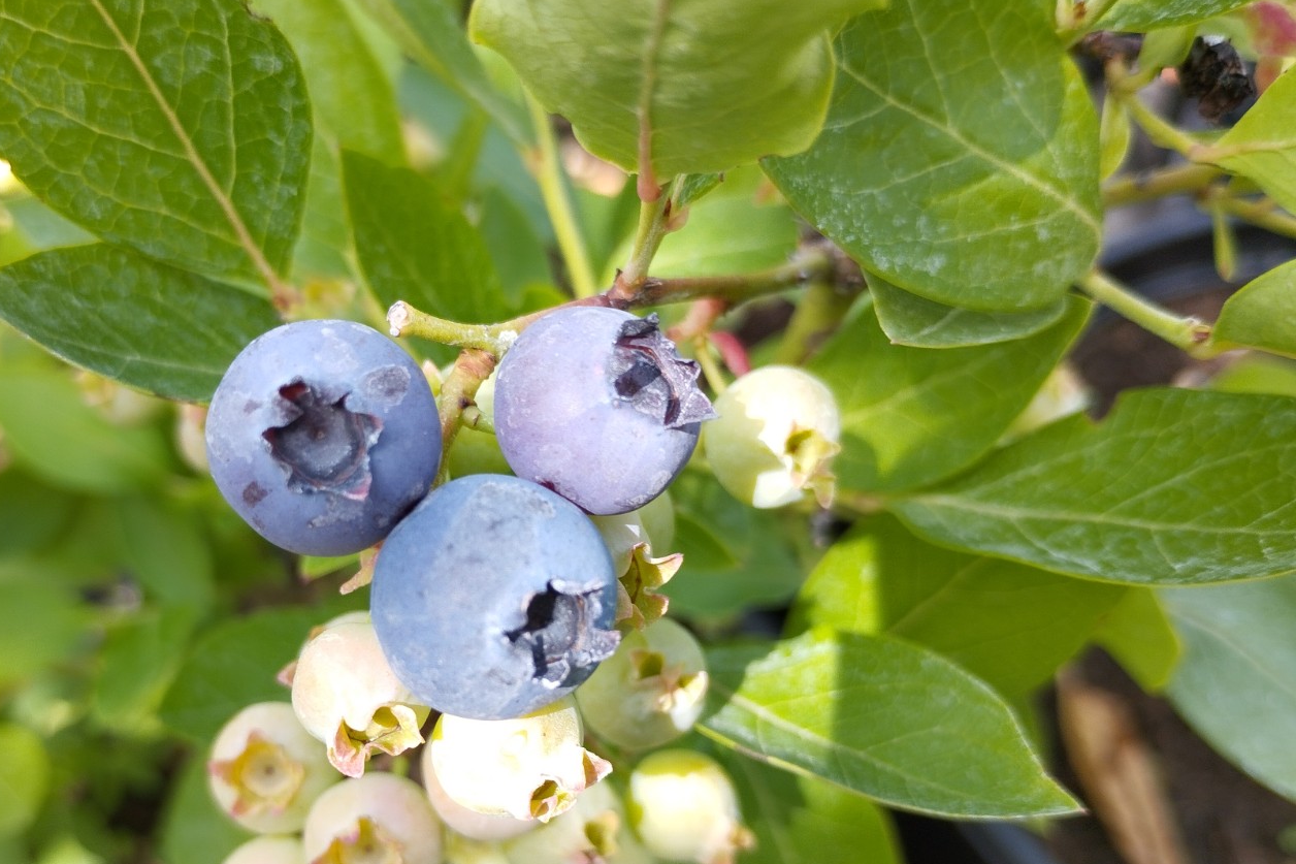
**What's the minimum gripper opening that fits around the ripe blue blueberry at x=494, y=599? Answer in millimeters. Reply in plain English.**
I'd say 14 millimeters.

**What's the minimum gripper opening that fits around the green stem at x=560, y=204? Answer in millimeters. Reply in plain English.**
I'd say 3 millimeters.

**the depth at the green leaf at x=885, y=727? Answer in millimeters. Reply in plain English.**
Somewhere near 105 millimeters.

